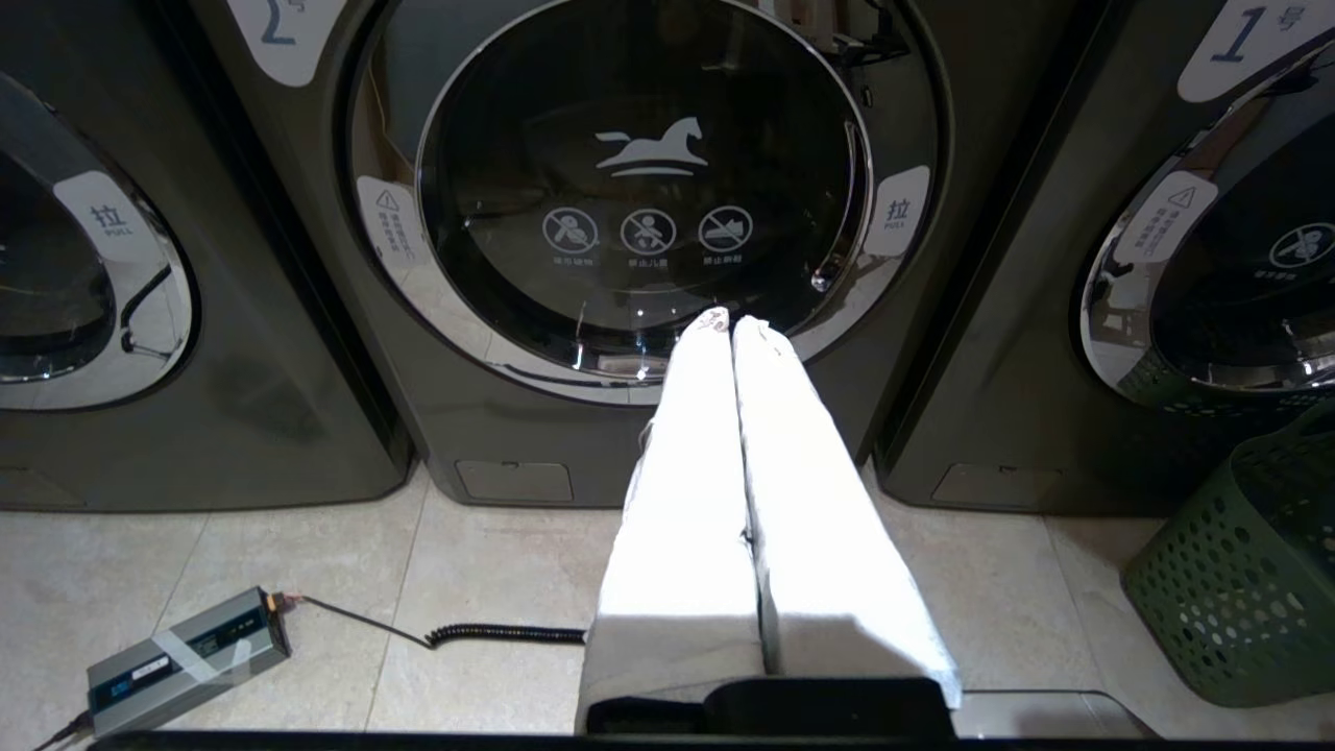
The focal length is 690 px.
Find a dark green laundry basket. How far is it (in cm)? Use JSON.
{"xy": [1231, 577], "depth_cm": 81.7}
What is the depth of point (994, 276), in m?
0.738
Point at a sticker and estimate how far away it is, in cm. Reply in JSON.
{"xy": [271, 34], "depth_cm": 49.7}
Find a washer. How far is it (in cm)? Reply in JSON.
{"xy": [192, 397], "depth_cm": 84.0}
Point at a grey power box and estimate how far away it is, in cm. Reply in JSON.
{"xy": [183, 665], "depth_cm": 88.2}
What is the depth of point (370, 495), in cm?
106.2
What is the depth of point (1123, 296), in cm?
70.4
